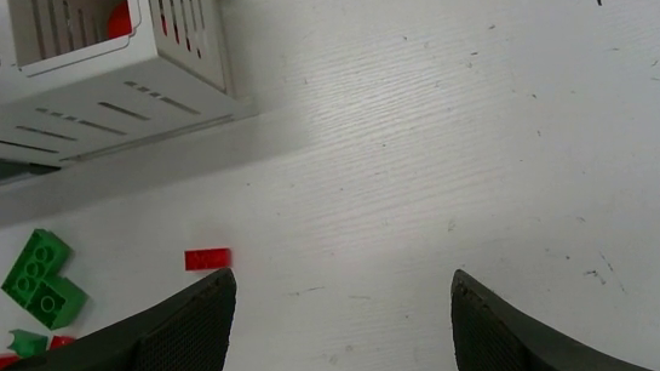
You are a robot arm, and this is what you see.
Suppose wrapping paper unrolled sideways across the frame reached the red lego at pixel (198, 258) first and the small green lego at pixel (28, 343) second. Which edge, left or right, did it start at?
right
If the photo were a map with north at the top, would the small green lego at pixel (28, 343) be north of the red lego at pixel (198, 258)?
no
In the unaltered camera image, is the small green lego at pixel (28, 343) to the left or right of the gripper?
left
